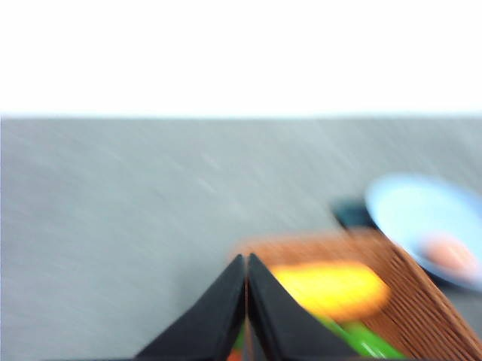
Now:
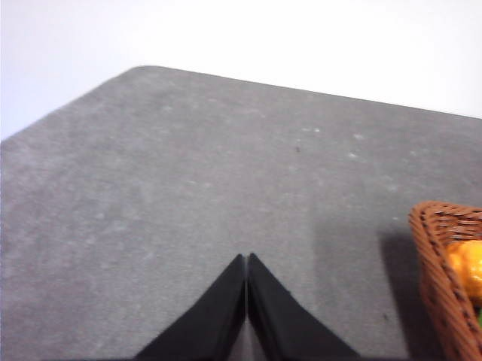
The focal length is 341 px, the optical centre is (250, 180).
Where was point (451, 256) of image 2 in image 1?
hidden
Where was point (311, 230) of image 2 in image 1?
[171, 281]
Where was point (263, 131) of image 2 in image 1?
[123, 178]
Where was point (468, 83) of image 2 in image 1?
[301, 88]
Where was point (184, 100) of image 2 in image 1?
[35, 158]
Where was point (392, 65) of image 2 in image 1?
[236, 83]
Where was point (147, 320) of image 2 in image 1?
out of view
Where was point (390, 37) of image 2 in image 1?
[228, 60]
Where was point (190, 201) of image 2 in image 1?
[54, 286]
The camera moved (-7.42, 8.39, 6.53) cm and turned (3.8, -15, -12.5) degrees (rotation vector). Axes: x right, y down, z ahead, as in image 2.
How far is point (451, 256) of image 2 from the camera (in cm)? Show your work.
Same point in image 1: hidden, so can't triangulate
Estimated depth ≈ 25.6 cm
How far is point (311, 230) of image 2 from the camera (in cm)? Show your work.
Same point in image 1: (171, 281)
Lens distortion: small
Corrected for the turn = (171, 281) rotated by (-3.8, 15, 12.5) degrees = (238, 292)
Shift in x = 238 − 311 = -73 px
Pixels from centre = 238 − 250 = -12 px
Depth = (focal length × move right − pixels from centre × move ahead) ÷ shift = (341 × (-7.42) − (-12) × 6.53) ÷ (-73) = (-2530.22 − (-78.36)) ÷ (-73) = -2451.86 ÷ (-73) = 33.6 cm
